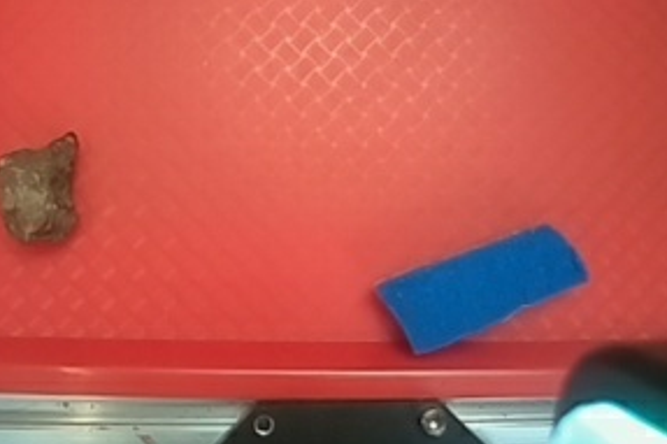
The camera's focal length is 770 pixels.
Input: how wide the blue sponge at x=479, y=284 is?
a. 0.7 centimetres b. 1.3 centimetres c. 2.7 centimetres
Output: c
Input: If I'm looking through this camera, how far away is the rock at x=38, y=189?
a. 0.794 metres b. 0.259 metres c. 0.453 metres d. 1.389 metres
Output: b
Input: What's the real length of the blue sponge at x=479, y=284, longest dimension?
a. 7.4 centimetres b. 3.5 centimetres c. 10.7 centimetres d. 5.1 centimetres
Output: a
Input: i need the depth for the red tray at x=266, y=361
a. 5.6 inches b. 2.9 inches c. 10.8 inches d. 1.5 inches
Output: c
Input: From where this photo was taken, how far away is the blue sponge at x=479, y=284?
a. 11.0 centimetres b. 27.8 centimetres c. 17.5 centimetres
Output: b
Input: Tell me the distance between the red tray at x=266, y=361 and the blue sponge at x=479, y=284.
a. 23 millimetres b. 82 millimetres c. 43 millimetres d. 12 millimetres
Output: b
